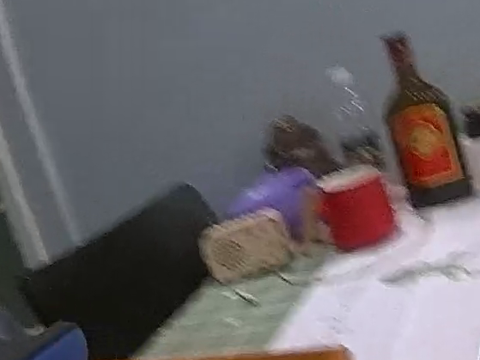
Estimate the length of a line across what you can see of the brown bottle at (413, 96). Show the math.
Physical size ≈ 24.1 cm
Edge pixels: (396, 33), (442, 203)
Size in the image = √((442 − 396)² + (203 − 33)²) = 176 px
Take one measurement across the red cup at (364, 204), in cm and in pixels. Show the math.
Physical size ≈ 8.8 cm
Edge pixels: (323, 218), (389, 197)
Size in the image = √((389 − 323)² + (218 − 197)²) = 69 px
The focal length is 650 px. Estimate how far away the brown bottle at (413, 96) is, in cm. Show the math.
Depth = focal length × physical size ÷ size in the image = 650 × 24.1 ÷ 176 = 89.0 cm
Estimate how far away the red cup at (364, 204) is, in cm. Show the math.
Depth = focal length × physical size ÷ size in the image = 650 × 8.8 ÷ 69 = 82.9 cm
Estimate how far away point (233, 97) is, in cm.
112.9
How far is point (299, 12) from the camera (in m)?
1.055
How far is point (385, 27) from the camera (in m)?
1.021
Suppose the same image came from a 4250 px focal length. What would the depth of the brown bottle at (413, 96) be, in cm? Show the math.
Depth = focal length × physical size ÷ size in the image = 4250 × 24.1 ÷ 176 = 582.0 cm
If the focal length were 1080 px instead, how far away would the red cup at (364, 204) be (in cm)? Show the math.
Depth = focal length × physical size ÷ size in the image = 1080 × 8.8 ÷ 69 = 137.7 cm
